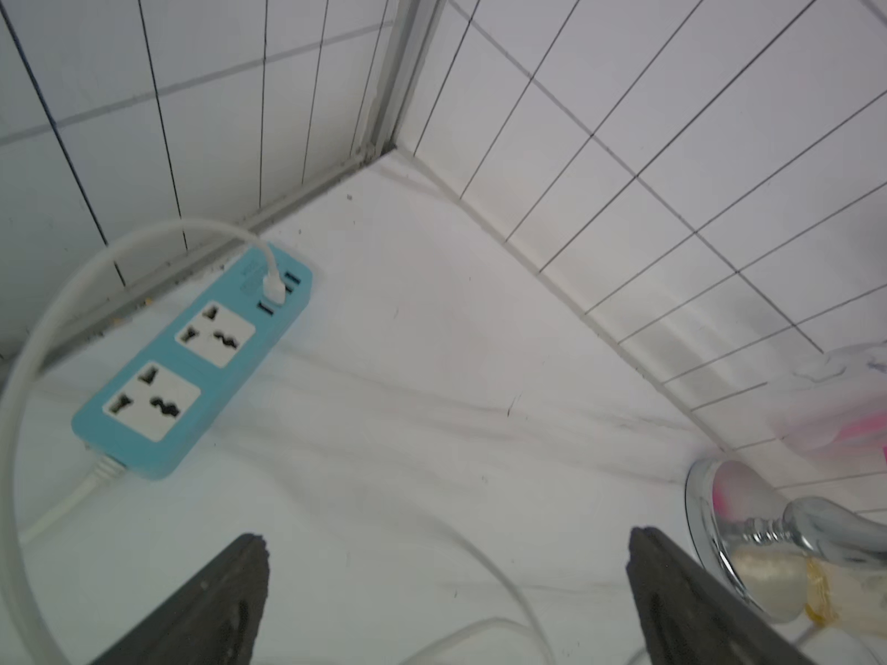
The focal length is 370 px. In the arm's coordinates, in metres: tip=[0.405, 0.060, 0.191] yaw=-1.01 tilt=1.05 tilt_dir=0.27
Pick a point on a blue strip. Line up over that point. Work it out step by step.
Blue strip: at (195, 369)
Where the gripper would land: (304, 552)
Error right in the picture ≈ -0.085 m
Error up in the picture ≈ 0.096 m
Picture right, in the arm's axes = (cos(yaw), sin(yaw)) = (cos(-1.01), sin(-1.01)) = (0.532, -0.847)
Picture up, in the arm's axes = (-sin(yaw), cos(yaw)) = (0.847, 0.532)
Move = error right × picture right + error up × picture up = -0.085 × (0.532, -0.847) + 0.096 × (0.847, 0.532) = (0.036, 0.123) m
New position = tip + move = (0.405, 0.060) + (0.036, 0.123) = (0.441, 0.183) m
Distance to move = √(0.036² + 0.123²) = 0.128 m
Lined up to begin with (within 0.02 m)? 0.128 ≥ 0.02, so no
